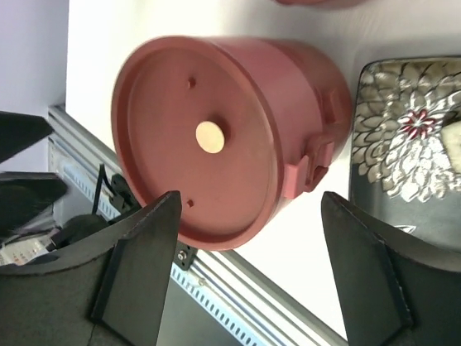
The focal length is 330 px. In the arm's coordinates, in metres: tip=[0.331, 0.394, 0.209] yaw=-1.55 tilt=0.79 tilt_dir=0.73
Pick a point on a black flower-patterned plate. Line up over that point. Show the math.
Black flower-patterned plate: at (404, 181)
Where the gripper would land: (290, 172)
Offset right in the picture ≈ 0.041 m
Offset up in the picture ≈ -0.049 m
Picture right, in the arm's axes = (cos(yaw), sin(yaw)) = (cos(-1.55), sin(-1.55)) = (0.021, -1.000)
Picture up, in the arm's axes = (-sin(yaw), cos(yaw)) = (1.000, 0.021)
Move = offset right × picture right + offset up × picture up = 0.041 × (0.021, -1.000) + (-0.049) × (1.000, 0.021) = (-0.048, -0.042) m
New position = tip + move = (0.331, 0.394) + (-0.048, -0.042) = (0.283, 0.352) m
Length of the move = √((-0.048)² + (-0.042)²) = 0.064 m
Lined up before the move (within 0.02 m)? 0.064 ≥ 0.02, so no
